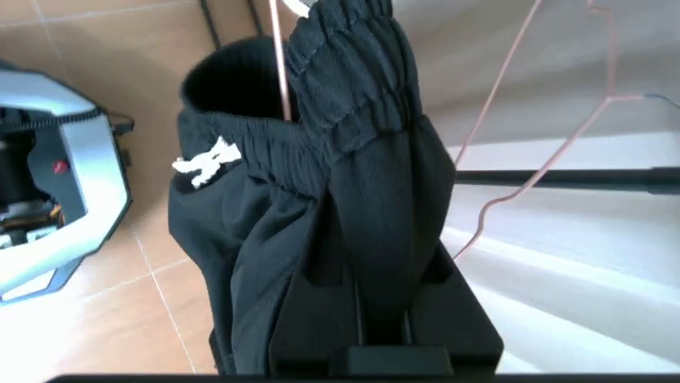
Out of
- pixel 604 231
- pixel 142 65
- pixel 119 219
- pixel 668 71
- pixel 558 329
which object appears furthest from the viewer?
pixel 142 65

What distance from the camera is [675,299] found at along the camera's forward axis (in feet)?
1.70

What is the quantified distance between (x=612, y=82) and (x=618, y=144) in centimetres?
9.5

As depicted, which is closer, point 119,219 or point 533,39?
point 533,39

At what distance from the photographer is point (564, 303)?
2.311 feet

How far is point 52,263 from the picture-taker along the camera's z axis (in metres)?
0.83

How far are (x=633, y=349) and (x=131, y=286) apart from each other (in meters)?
1.36

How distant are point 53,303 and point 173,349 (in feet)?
1.35

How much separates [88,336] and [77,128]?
0.70m

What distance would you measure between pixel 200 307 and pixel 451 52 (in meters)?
1.19

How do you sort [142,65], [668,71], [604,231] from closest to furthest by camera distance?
[668,71] → [604,231] → [142,65]

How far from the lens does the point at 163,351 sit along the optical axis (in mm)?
1229

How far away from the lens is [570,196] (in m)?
0.64

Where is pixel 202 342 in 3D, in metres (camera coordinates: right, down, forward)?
(-0.512, 0.561, 1.286)

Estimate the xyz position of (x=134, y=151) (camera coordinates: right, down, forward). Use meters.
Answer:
(-0.687, -0.141, 1.147)

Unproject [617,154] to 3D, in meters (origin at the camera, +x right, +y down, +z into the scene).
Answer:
(0.441, -0.061, 0.532)

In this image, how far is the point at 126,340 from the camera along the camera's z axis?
46.19 inches

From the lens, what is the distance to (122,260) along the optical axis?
115.4 cm

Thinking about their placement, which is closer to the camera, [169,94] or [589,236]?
[589,236]

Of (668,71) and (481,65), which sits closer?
(668,71)

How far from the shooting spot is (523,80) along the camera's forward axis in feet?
2.12

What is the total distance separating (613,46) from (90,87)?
1.34m

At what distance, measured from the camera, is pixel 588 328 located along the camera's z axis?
2.191 feet
